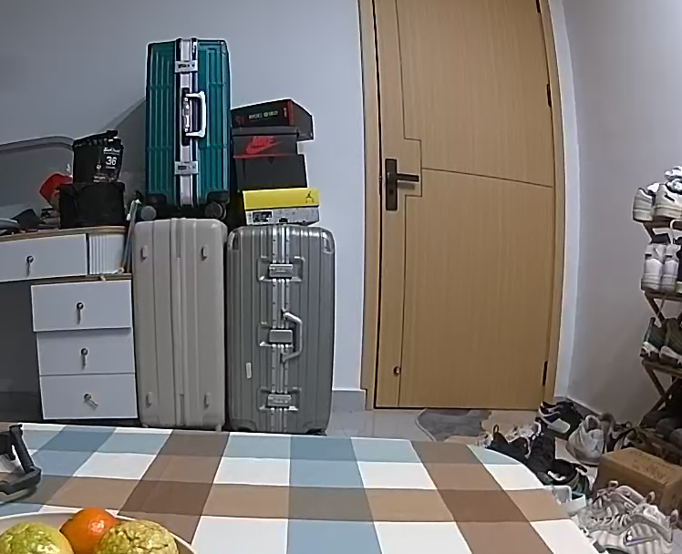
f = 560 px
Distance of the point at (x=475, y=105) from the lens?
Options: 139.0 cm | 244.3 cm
244.3 cm
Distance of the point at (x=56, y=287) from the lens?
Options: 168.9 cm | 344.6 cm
168.9 cm
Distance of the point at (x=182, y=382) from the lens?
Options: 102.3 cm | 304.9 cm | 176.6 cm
176.6 cm
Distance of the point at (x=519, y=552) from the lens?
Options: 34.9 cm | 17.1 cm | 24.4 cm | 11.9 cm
34.9 cm
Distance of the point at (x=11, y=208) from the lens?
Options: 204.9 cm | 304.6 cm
204.9 cm
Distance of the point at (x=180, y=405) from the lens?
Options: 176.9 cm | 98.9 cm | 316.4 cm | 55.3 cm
176.9 cm
